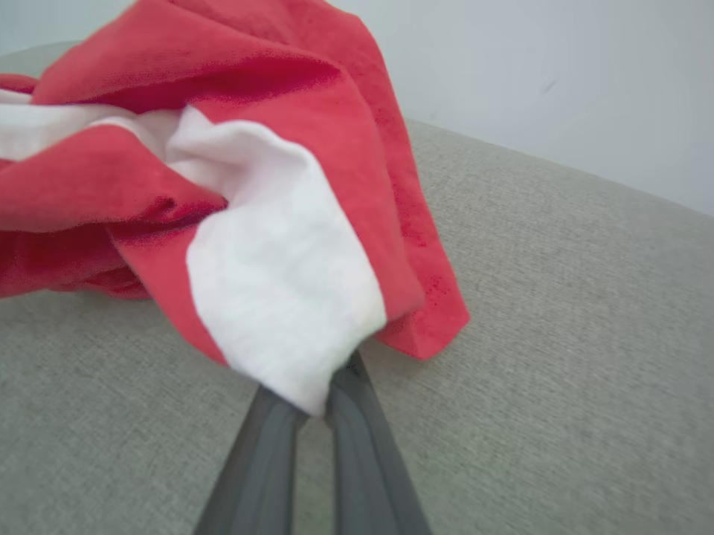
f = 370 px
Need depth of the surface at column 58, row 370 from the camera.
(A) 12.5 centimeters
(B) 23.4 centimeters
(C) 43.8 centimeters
(A) 12.5 centimeters
